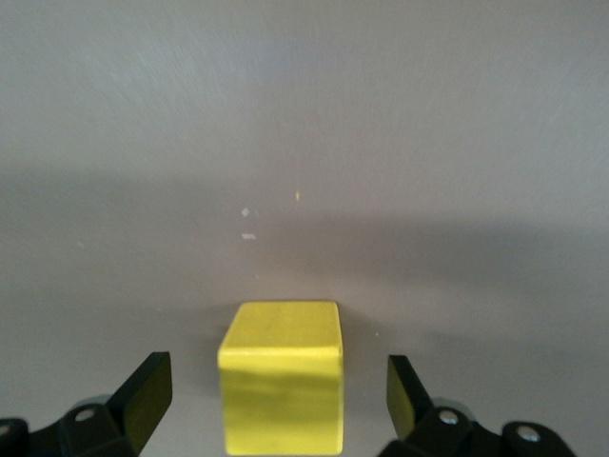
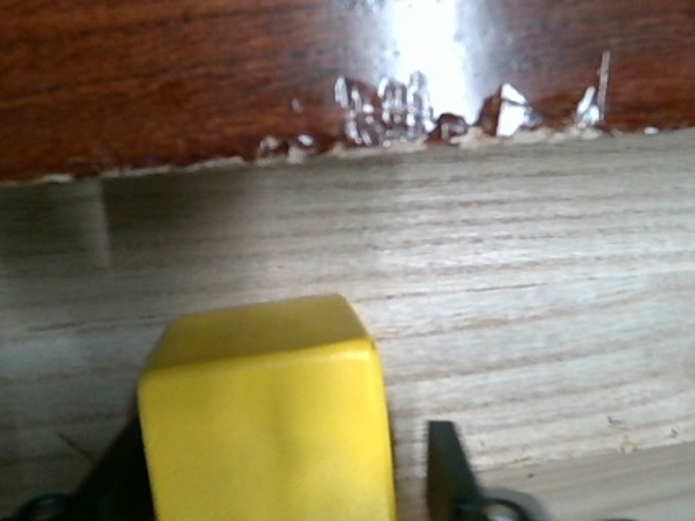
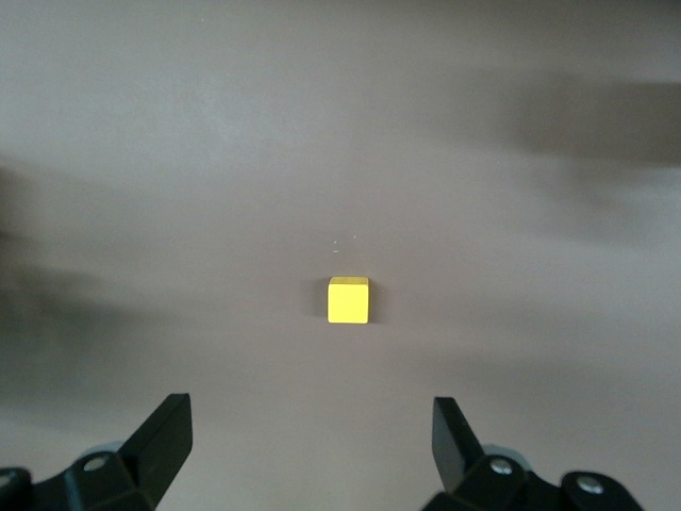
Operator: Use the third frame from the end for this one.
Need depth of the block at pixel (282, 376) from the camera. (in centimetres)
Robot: 13.8 centimeters
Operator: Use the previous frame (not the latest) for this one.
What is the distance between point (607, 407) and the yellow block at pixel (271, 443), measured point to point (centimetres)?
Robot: 11.2 centimeters
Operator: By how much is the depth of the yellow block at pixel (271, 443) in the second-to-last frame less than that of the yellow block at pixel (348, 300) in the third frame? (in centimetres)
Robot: 37.0 centimeters
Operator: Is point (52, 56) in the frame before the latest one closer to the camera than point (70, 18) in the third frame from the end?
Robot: Yes
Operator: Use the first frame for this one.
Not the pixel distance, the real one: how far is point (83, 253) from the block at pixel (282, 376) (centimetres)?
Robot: 12.7 centimeters
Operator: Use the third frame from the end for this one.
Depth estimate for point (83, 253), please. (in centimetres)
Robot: 19.1 centimeters
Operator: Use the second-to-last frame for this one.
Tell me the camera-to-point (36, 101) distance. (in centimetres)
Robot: 7.7 centimeters
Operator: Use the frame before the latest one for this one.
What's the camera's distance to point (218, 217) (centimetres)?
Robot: 16.8 centimeters
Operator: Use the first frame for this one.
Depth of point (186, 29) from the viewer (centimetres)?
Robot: 16.7 centimeters
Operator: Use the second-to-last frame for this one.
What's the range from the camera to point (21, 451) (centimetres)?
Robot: 17.0 centimeters
